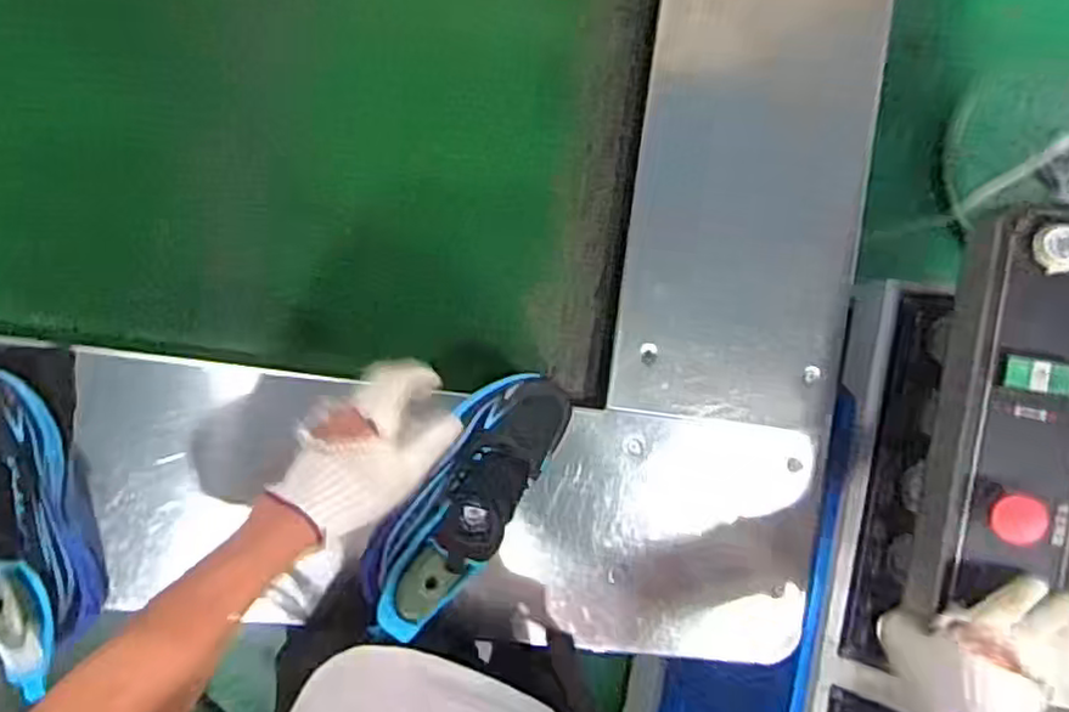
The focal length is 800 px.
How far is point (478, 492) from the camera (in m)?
0.652
